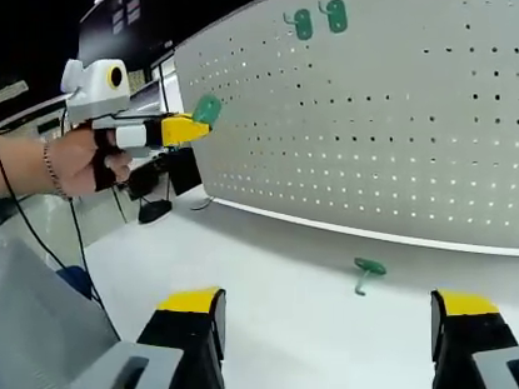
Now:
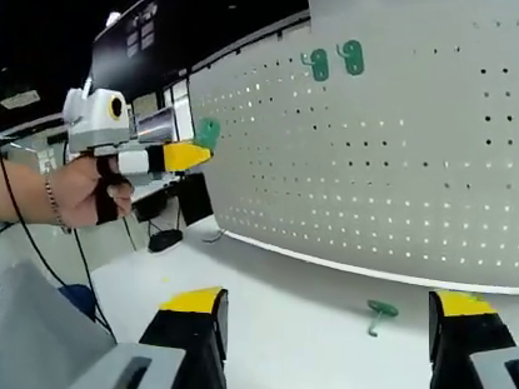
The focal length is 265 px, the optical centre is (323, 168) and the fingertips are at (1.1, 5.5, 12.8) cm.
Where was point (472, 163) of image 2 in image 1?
[458, 118]
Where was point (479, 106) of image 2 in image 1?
[465, 62]
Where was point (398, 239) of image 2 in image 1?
[384, 196]
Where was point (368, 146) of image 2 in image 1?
[352, 103]
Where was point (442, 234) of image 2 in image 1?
[429, 191]
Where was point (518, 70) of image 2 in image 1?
[505, 27]
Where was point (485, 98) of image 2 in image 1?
[471, 53]
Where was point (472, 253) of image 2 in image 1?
[460, 210]
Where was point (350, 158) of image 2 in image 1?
[335, 115]
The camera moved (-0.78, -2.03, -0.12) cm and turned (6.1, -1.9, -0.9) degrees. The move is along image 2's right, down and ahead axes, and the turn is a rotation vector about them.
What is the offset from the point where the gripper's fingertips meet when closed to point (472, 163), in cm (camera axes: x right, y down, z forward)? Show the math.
Same point in image 1: (458, 118)
Lens distortion: too large to triangulate
Depth: about 26.9 cm
Right of the camera: about 17.0 cm
Down from the camera: about -0.6 cm
Offset = (right, down, depth) - fingertips = (17.0, -0.6, 26.9) - (1.1, 5.5, 12.8) = (15.9, -6.1, 14.1) cm
Between the fingers? no
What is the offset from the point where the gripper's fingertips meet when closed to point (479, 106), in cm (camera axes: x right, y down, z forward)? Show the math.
Same point in image 1: (465, 62)
Lens distortion: too large to triangulate
Depth: about 24.8 cm
Right of the camera: about 17.0 cm
Down from the camera: about -6.8 cm
Offset = (right, down, depth) - fingertips = (17.0, -6.8, 24.8) - (1.1, 5.5, 12.8) = (15.9, -12.3, 12.0) cm
Between the fingers? no
